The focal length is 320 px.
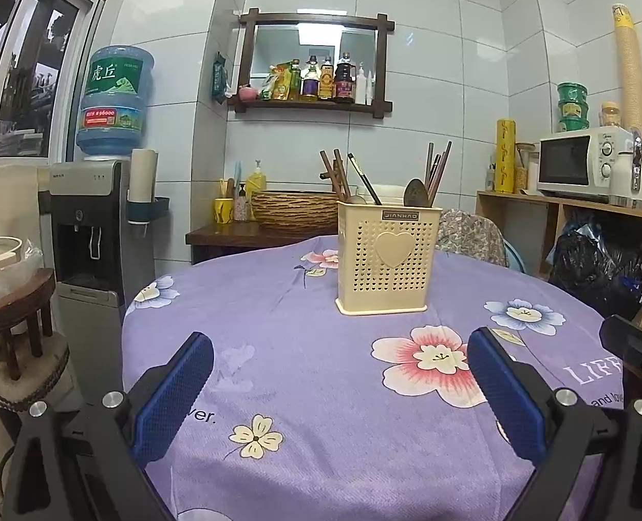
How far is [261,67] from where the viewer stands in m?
1.34

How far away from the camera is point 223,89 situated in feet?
3.61

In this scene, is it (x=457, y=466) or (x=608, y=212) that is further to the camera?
(x=608, y=212)

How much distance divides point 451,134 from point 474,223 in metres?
0.64

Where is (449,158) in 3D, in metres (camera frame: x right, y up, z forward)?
(0.651, 0.516, 1.446)

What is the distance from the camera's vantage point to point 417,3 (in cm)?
122.7

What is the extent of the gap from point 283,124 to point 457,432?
4.779 ft

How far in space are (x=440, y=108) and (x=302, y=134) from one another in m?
0.72

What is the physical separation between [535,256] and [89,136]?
6.157 feet

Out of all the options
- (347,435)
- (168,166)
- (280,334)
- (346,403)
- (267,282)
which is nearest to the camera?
(347,435)

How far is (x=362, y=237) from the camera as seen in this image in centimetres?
41.2

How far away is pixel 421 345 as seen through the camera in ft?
1.16

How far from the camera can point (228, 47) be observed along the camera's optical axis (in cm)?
119.2

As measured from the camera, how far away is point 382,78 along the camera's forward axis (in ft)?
4.33

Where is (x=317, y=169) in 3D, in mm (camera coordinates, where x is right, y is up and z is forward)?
(-18, 430, 1454)

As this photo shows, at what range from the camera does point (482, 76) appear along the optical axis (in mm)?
1331

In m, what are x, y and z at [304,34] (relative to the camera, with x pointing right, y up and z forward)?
(-0.101, 1.137, 1.291)

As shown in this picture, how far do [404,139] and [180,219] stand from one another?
1090 millimetres

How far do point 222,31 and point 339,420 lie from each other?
4.819 feet

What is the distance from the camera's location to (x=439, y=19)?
1.25m

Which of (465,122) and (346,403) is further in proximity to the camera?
(465,122)

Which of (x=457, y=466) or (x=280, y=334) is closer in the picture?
(x=457, y=466)

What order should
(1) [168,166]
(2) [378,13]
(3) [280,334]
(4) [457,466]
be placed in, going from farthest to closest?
(2) [378,13] → (1) [168,166] → (3) [280,334] → (4) [457,466]
